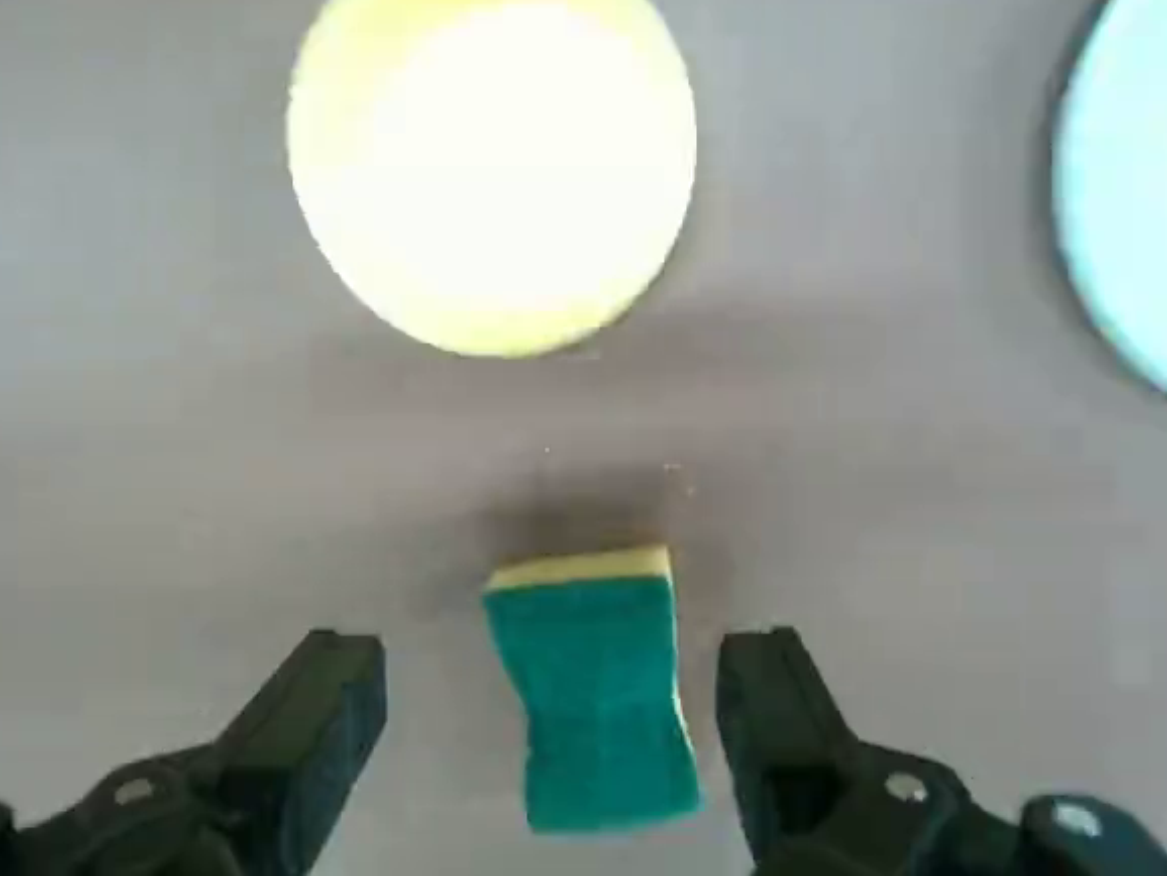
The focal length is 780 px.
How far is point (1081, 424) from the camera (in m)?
0.268
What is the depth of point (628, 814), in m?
0.273
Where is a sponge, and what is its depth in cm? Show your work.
Location: (584, 624)
Edges: (573, 555), (609, 829)
Apparent size = √((609 - 573)² + (829 - 555)²) = 276 px
True size ≈ 9.7 cm
Distance = focal length · true size / apparent size = 780 · 9.7 / 276 = 27.4 cm
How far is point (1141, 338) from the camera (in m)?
0.245
